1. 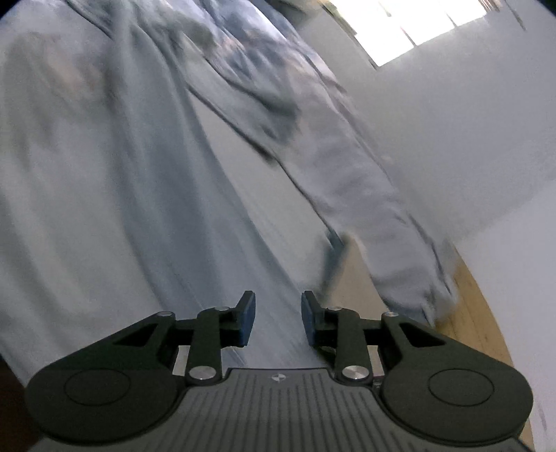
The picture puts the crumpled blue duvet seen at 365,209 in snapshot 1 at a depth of 88.5 cm.
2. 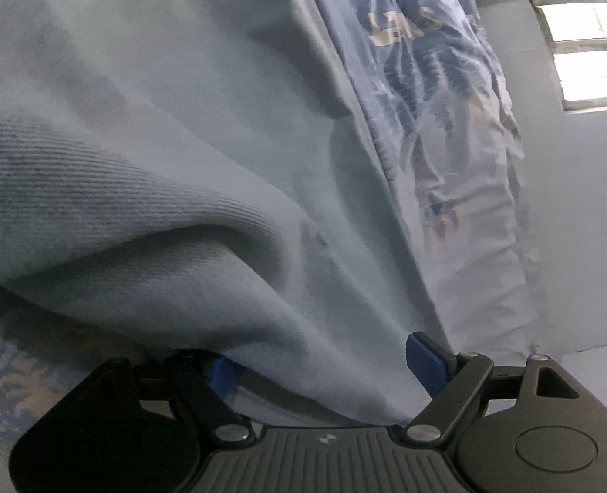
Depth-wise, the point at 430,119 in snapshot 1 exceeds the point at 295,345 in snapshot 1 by 79.8 cm.
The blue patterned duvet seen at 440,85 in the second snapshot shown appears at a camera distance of 53.9 cm.
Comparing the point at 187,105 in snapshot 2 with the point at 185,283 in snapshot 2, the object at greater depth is the point at 187,105 in snapshot 2.
